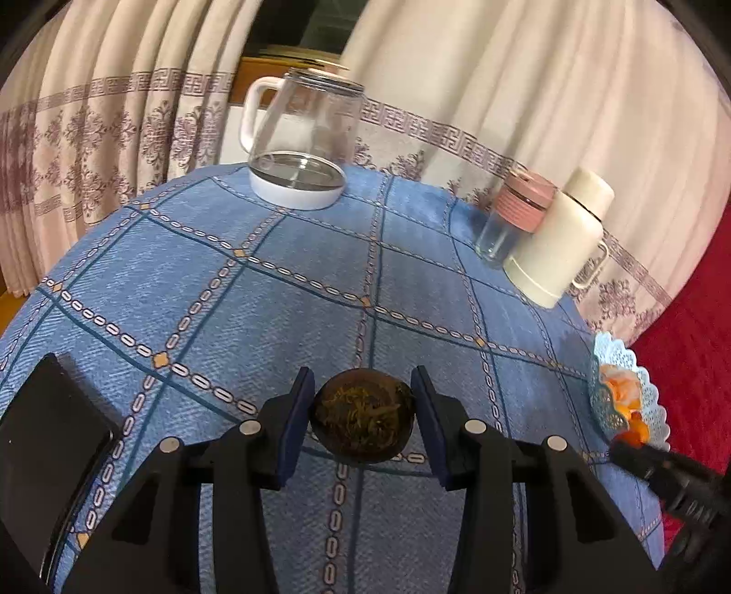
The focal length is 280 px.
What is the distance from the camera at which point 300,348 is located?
19.2 centimetres

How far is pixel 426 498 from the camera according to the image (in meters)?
0.136

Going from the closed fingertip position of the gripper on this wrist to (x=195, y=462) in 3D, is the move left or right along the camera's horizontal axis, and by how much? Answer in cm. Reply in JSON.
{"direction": "left", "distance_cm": 4.9}

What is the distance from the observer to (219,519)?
0.134ft

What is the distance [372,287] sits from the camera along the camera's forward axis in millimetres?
273

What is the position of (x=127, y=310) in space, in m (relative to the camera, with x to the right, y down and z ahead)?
(-0.168, 0.007, 0.148)

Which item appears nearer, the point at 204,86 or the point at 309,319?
the point at 309,319

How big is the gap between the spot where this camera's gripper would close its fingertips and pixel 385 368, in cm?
8.1

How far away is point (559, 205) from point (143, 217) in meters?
0.550

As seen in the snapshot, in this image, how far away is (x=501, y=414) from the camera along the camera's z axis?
0.206 metres

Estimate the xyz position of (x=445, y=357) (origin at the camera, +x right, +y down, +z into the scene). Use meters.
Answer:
(0.073, 0.051, 0.238)

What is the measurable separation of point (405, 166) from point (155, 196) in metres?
0.473

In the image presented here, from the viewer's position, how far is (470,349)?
25.5 centimetres

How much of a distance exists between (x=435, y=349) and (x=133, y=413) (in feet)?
0.773

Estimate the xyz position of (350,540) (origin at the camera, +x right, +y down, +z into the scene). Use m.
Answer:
(-0.006, 0.124, 0.106)

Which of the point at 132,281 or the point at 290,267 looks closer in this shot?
the point at 132,281

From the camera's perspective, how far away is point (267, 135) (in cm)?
36.8

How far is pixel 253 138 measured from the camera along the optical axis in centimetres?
36.9

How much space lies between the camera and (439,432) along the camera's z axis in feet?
0.257

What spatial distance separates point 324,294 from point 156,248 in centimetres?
16.0

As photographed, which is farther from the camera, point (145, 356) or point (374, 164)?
point (374, 164)

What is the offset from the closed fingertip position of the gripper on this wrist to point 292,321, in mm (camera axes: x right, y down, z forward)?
(-53, -19, 78)

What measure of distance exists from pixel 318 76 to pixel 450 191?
323mm

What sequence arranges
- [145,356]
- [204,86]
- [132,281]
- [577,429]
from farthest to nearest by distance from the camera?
[204,86]
[577,429]
[132,281]
[145,356]

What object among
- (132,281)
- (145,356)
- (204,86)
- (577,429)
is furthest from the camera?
(204,86)

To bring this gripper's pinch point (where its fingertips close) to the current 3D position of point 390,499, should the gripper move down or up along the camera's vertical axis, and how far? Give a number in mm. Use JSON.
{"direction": "down", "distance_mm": 79}

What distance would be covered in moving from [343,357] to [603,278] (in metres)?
0.859
